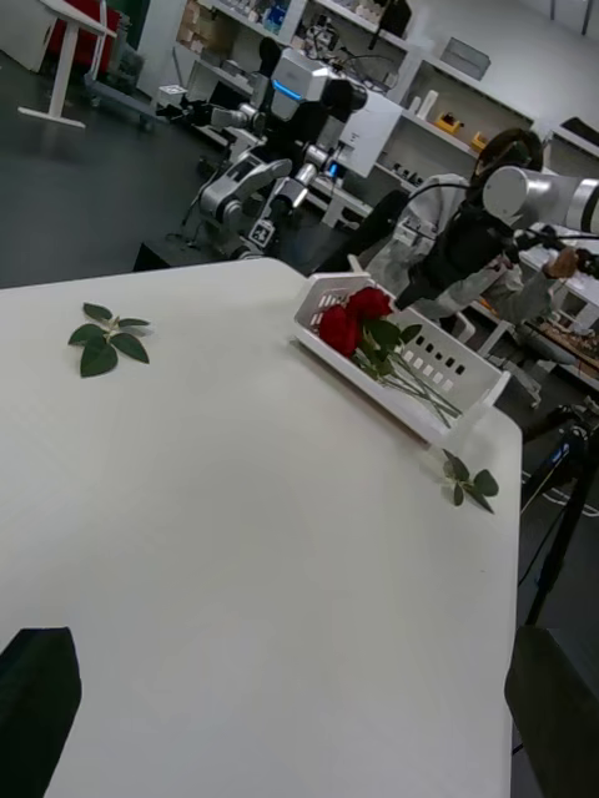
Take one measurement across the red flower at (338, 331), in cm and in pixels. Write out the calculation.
Physical span ≈ 6.8 cm
Opposite edges: (329, 345), (350, 315)
Span in pixels = √((350 − 329)² + (345 − 315)²) = 37 px
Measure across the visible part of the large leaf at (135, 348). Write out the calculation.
Physical span ≈ 5.0 cm
Opposite edges: (115, 335), (148, 357)
Span in pixels = √((148 − 115)² + (357 − 335)²) = 40 px
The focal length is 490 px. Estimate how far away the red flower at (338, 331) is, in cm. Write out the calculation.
Distance from the camera = focal length × physical span ÷ span in pixels = 490 × 6.8 ÷ 37 = 90.1 cm
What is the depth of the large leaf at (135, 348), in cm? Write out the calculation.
Distance from the camera = focal length × physical span ÷ span in pixels = 490 × 5.0 ÷ 40 = 61.2 cm
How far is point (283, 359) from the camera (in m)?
0.81
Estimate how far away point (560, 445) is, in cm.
125.3
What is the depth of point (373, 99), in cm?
272.4
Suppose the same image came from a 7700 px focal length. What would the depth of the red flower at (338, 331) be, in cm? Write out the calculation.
Distance from the camera = focal length × physical span ÷ span in pixels = 7700 × 6.8 ÷ 37 = 1415.1 cm
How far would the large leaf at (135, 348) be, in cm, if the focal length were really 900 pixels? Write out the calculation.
Distance from the camera = focal length × physical span ÷ span in pixels = 900 × 5.0 ÷ 40 = 112.5 cm
